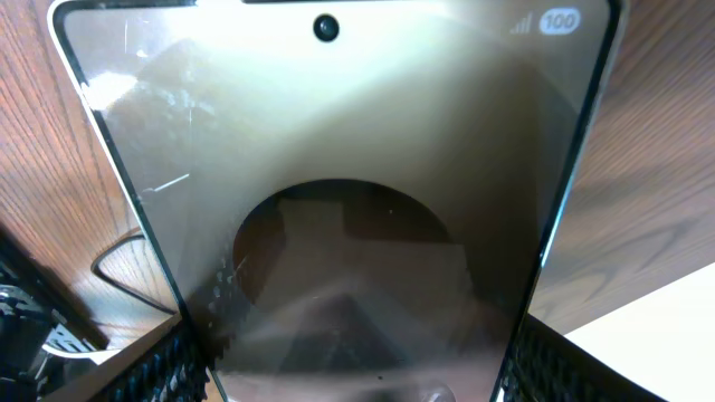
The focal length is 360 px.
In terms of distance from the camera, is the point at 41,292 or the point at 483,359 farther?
the point at 41,292

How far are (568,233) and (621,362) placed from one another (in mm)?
281

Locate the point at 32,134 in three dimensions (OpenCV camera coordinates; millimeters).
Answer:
(-233, -48, 255)

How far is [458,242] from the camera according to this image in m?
0.08

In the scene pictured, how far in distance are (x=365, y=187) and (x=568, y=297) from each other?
502 mm

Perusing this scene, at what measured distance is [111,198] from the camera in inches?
12.28

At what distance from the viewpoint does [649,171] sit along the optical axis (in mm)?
284

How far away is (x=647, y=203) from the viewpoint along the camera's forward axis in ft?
1.04

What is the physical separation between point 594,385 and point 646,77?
231 millimetres

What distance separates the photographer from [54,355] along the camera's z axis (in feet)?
1.70

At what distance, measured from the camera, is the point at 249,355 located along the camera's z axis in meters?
0.09

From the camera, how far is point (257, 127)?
2.67 inches

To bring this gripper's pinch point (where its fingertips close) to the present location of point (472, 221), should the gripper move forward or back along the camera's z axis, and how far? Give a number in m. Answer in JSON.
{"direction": "back", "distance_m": 0.019}

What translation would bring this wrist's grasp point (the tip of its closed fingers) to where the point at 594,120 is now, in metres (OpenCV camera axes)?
(0.159, -0.089, 0.149)

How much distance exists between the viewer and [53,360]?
1.684ft

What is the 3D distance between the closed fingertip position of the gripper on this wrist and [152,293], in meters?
0.47

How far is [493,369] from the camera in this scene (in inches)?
3.73

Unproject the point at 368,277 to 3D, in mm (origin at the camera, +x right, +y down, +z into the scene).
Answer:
(2, 17, 84)

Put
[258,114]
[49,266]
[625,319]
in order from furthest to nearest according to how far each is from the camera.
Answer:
[625,319] > [49,266] > [258,114]

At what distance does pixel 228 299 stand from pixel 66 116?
0.798ft

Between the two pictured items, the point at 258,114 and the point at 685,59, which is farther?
the point at 685,59

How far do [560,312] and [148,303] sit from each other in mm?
578

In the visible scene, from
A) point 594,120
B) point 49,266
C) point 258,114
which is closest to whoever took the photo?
point 258,114

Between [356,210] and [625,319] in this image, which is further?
[625,319]

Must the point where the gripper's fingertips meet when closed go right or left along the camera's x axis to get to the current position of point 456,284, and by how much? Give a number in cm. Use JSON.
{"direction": "right", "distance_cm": 2.3}

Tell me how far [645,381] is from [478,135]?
571 millimetres

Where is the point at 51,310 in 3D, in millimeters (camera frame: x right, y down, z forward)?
(-391, 138, 454)
